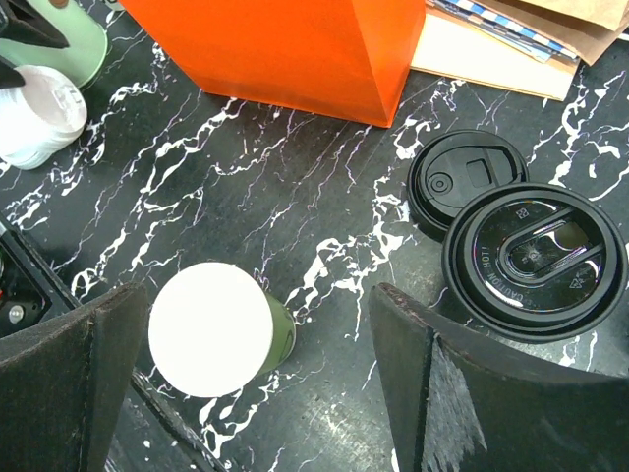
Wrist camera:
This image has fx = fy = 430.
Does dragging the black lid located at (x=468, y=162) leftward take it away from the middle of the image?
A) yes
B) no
B
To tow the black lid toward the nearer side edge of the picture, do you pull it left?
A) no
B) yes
A
